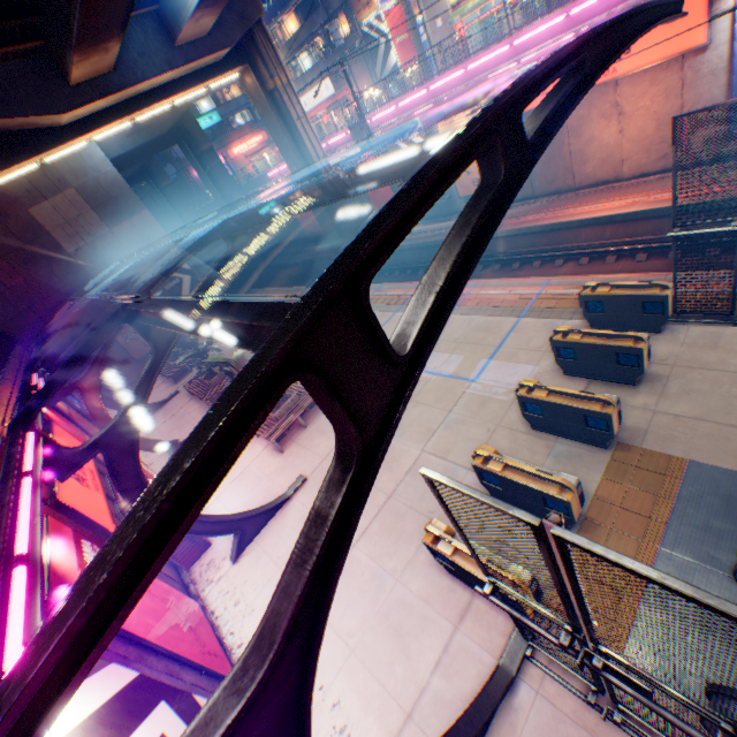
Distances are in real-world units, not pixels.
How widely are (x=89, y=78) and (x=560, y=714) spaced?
2587 cm

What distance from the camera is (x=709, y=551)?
235 inches

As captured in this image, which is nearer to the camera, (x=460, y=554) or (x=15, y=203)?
(x=460, y=554)

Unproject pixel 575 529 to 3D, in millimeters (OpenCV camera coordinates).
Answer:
(3970, 3086, 7078)

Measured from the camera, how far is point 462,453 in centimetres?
957

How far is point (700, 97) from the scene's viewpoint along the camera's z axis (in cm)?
1329

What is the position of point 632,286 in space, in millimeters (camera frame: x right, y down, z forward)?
(6740, -2100, 9398)

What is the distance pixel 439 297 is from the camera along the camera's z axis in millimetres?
3287

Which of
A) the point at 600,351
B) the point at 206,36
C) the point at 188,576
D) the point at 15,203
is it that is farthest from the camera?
the point at 15,203

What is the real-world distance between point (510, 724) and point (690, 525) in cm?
437

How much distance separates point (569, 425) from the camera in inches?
322

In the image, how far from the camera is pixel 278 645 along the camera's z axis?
2.66 meters

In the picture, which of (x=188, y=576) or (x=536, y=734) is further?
(x=188, y=576)

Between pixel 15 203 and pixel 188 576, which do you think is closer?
pixel 188 576

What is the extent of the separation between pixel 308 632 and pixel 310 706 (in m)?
0.62

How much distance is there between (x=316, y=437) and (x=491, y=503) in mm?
10300

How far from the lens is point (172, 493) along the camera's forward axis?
2031mm

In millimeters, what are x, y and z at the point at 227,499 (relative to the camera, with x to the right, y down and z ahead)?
(-4776, 4425, 12477)

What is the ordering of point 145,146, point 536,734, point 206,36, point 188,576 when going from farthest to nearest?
1. point 145,146
2. point 206,36
3. point 188,576
4. point 536,734

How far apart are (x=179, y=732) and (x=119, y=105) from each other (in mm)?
24361

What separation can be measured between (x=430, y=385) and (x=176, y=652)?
29.6ft

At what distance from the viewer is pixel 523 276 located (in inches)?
667

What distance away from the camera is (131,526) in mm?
2031
